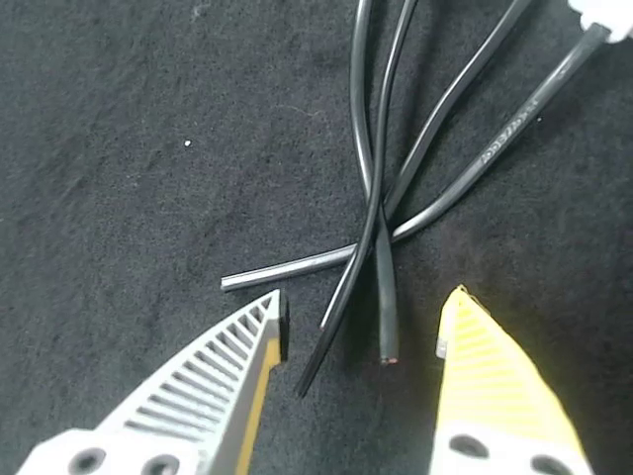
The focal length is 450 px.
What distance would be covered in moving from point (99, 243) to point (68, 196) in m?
0.025

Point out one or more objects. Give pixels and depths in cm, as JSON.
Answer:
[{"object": "black leads", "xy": [379, 198], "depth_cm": 13.8}]

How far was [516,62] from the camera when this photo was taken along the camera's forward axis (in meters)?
0.138

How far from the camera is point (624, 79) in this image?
0.128 m

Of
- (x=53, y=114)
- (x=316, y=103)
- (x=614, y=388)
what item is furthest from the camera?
(x=53, y=114)

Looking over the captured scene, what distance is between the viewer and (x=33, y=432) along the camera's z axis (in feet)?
0.566

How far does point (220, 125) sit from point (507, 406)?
0.129 meters

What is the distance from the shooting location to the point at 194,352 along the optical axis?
10.1 cm

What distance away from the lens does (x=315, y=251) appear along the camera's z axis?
14.9cm

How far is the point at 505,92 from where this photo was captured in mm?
138

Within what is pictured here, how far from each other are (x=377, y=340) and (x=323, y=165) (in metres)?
0.060

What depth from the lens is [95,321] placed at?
0.170 metres

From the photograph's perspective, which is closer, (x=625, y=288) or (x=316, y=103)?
(x=625, y=288)

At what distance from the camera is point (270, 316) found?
114mm

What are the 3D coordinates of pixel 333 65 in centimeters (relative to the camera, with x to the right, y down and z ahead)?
(1.0, -5.7, 15.5)

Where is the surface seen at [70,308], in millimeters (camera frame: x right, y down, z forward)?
(-91, 29, 174)

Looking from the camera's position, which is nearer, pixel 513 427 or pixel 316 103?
pixel 513 427

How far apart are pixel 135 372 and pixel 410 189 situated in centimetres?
11.6
